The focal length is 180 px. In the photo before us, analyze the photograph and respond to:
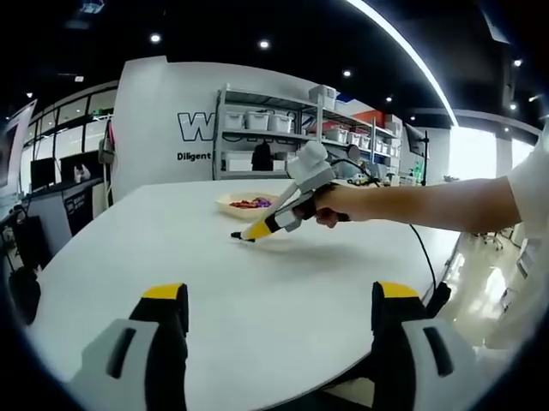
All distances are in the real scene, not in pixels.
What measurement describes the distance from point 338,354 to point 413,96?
200.56 inches

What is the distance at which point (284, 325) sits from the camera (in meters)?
0.163

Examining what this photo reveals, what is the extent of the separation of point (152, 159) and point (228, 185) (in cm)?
203.0

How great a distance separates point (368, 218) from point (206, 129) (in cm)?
276.1

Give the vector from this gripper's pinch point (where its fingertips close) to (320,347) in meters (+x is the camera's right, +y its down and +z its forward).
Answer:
(0.043, 0.087, 0.009)

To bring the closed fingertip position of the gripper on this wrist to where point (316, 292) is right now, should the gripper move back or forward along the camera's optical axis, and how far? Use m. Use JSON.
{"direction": "forward", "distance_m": 0.093}

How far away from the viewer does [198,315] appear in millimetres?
162

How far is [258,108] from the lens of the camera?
8.561 feet

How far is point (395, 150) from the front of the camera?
12.217 ft

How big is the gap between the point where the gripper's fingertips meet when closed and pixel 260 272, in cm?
14.3

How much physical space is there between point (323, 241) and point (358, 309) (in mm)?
194

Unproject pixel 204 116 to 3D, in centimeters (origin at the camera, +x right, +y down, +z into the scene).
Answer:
(-112.8, -137.5, 234.9)

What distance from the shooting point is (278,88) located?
268.4 centimetres

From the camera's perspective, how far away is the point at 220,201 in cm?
52.7

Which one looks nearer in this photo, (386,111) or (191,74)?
(191,74)

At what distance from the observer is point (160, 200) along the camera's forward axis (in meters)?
0.614

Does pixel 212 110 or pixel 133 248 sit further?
pixel 212 110

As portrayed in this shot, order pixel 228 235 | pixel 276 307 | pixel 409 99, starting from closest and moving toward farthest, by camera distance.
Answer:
pixel 276 307 → pixel 228 235 → pixel 409 99

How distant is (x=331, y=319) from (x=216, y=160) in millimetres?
2289

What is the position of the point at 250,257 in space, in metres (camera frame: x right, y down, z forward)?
(-0.049, 0.087, 0.297)

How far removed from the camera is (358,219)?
0.946 feet

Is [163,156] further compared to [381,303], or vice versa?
[163,156]

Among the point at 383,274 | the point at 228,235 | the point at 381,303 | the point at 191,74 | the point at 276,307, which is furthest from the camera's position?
the point at 191,74

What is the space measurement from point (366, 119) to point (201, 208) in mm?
4413

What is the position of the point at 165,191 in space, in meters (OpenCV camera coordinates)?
(-0.570, -0.076, 0.788)

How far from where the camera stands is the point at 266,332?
15.2 centimetres

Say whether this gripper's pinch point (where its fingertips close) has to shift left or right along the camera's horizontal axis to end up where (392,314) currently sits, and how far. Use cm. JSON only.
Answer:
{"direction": "right", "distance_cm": 5.8}
